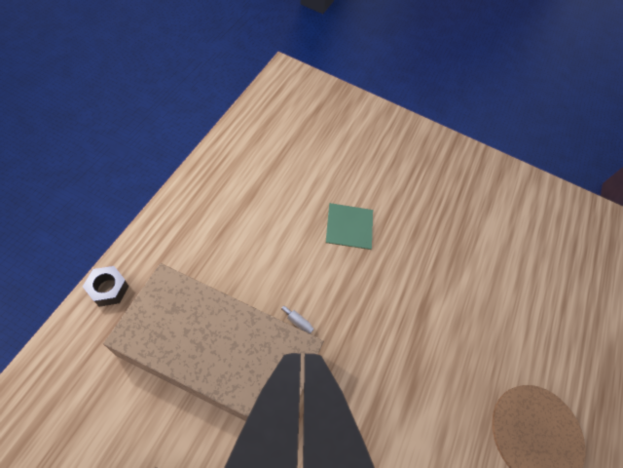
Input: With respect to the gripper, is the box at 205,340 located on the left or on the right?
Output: Left
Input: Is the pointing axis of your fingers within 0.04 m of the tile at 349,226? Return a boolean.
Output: False
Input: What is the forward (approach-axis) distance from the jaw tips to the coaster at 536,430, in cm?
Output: 25 cm
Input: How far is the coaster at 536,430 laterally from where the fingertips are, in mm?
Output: Right 215 mm
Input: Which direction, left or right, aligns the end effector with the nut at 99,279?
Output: Left
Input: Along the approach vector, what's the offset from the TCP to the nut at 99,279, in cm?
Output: 29 cm
